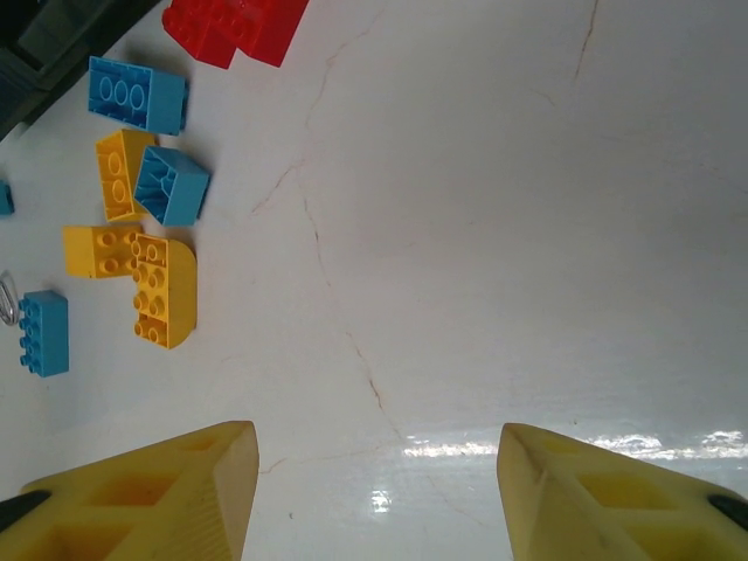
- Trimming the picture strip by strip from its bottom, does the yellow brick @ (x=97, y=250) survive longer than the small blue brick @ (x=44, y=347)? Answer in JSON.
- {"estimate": "yes"}
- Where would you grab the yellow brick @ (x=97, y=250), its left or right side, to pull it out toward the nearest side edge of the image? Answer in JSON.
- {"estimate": "left"}
